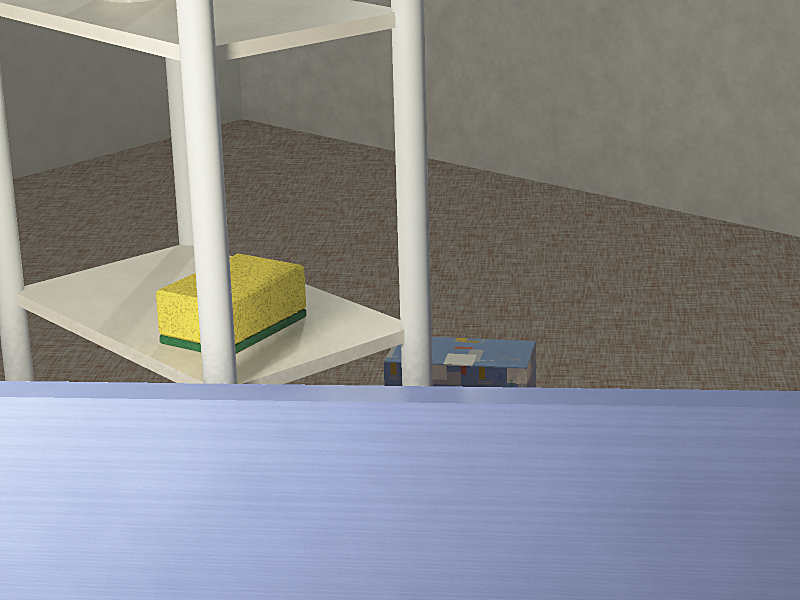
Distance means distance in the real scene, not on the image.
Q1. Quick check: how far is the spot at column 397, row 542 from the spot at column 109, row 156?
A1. 4.41 meters

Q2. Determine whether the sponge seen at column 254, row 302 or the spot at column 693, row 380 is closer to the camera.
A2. the sponge seen at column 254, row 302

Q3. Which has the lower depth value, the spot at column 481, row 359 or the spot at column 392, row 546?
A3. the spot at column 392, row 546

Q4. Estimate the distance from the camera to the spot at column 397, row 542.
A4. 0.84 meters

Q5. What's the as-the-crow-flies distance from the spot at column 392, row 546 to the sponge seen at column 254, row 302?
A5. 0.35 meters

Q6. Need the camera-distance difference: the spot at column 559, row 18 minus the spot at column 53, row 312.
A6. 3.31 meters

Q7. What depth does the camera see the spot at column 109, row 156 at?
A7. 5.13 meters

